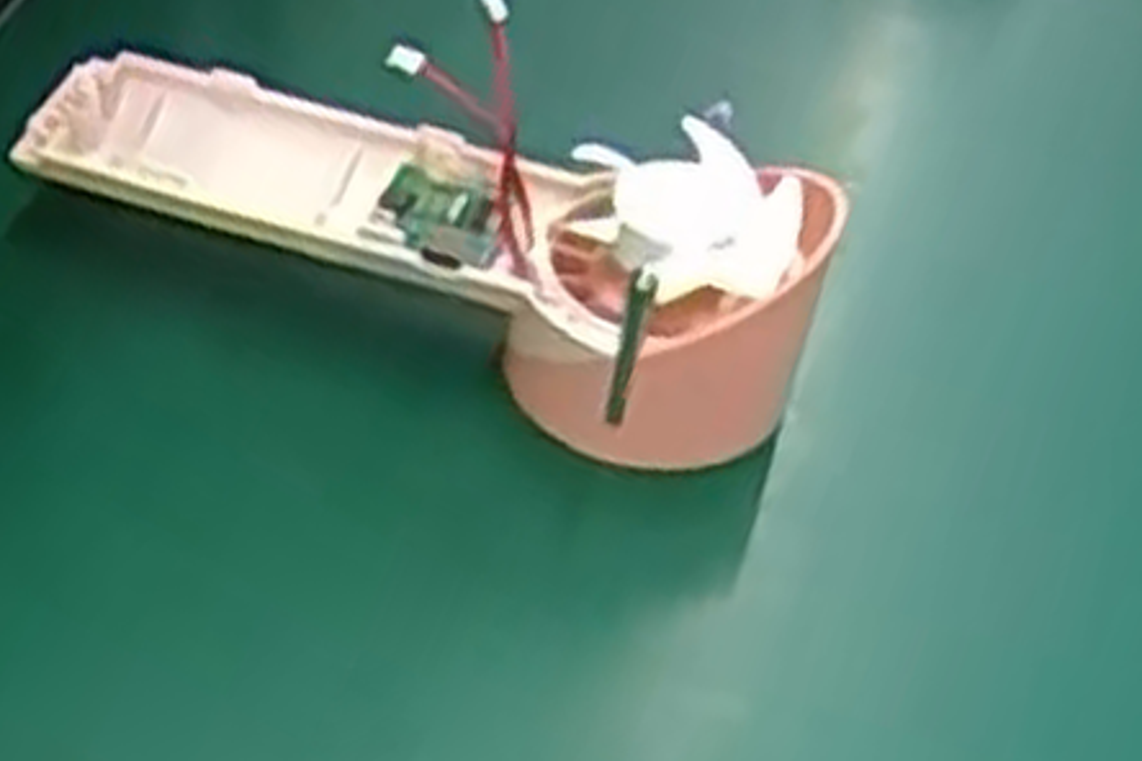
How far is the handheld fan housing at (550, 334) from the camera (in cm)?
44.7
